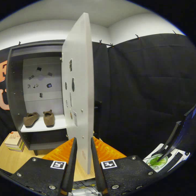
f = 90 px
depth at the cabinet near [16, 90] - 16.4 in
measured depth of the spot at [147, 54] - 26.4 in
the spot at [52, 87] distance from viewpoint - 27.5 in
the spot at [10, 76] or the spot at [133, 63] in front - the spot at [10, 76]
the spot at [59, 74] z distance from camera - 28.2 in
